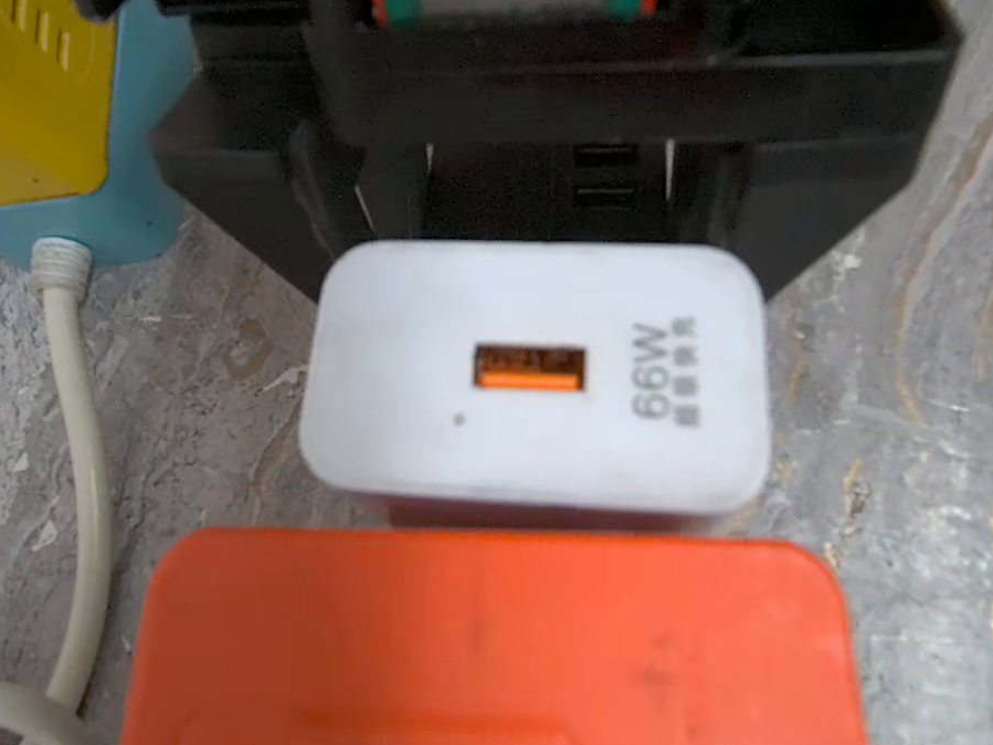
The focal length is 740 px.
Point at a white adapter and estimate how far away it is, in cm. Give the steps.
Pixel: (520, 376)
Opposite edges: (307, 378), (767, 387)
Apparent size = sqrt((767 - 307)^2 + (387 - 378)^2) = 460 px
Physical size ≈ 4.8 cm
Distance from the camera = focal length * physical size / apparent size = 740 * 4.8 / 460 = 7.7 cm
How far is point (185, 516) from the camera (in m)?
0.174
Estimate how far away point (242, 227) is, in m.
0.108
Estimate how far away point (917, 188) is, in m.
0.172
